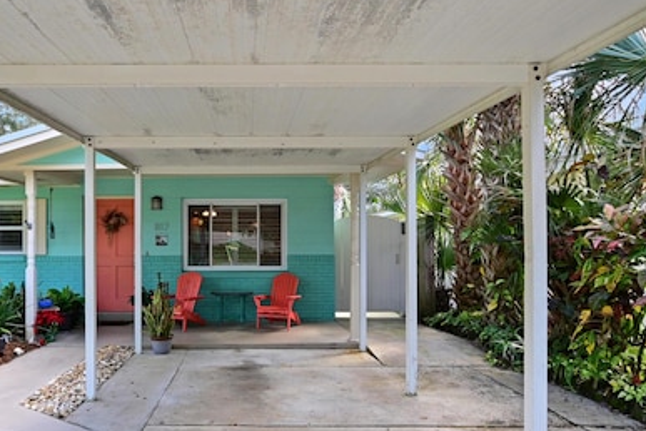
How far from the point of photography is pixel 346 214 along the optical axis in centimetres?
1310

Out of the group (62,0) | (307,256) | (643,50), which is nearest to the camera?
(62,0)

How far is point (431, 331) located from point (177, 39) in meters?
6.97

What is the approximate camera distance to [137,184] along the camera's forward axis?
6.34m

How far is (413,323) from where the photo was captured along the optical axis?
507 centimetres

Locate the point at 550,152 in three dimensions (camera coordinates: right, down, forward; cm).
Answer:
(253, -68, 615)

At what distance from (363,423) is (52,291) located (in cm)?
609

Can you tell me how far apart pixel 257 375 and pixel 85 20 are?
420 centimetres

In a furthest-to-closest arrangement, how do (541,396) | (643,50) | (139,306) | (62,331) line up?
(62,331) > (139,306) > (643,50) > (541,396)

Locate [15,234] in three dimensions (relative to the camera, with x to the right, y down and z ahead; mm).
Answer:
(-5575, 336, 8267)

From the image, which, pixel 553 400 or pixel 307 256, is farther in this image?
pixel 307 256

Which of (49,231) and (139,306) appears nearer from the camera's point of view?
(139,306)

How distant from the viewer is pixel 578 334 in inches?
205

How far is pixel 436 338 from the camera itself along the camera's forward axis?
778cm

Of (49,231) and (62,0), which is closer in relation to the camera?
(62,0)

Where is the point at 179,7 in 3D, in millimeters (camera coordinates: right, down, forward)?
(-651, -920, 2226)

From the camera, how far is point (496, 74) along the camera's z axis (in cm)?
316

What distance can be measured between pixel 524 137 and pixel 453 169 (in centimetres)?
553

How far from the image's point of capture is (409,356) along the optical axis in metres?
4.94

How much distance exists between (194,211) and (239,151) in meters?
3.15

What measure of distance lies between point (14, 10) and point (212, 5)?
2.92ft

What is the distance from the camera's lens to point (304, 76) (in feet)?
9.87

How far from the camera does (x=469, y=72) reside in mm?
3147
